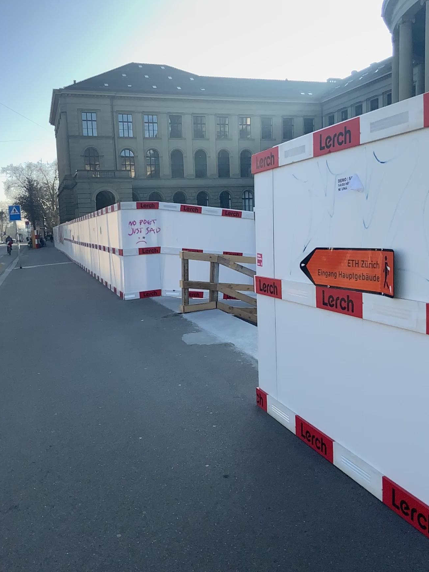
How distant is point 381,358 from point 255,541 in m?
1.13

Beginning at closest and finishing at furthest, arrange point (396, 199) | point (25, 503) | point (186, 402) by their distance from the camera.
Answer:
point (396, 199)
point (25, 503)
point (186, 402)

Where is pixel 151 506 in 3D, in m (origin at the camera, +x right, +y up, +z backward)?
(-0.35, -1.23, -2.97)

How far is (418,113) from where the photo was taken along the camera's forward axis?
2.46 meters

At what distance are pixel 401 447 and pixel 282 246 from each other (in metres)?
1.65

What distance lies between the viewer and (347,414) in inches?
126

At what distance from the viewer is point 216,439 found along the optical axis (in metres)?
3.82

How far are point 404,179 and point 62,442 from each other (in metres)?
2.94

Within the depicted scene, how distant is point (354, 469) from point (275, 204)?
6.24 ft

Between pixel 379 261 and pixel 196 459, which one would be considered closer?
pixel 379 261

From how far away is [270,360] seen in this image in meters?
4.21

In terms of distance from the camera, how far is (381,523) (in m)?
2.68

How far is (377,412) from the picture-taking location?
114 inches

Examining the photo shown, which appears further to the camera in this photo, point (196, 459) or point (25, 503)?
point (196, 459)

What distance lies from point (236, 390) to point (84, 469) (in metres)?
1.86

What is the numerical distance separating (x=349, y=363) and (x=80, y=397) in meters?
2.73

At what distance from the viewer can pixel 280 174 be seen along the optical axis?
12.4ft

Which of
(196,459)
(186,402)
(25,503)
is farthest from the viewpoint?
(186,402)

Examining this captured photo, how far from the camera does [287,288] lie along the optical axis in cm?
382

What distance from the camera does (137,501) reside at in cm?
303

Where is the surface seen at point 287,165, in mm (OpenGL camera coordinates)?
(519, 854, -3689)

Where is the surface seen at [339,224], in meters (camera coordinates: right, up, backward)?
(0.75, 0.37, -3.15)

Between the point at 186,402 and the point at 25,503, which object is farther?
the point at 186,402
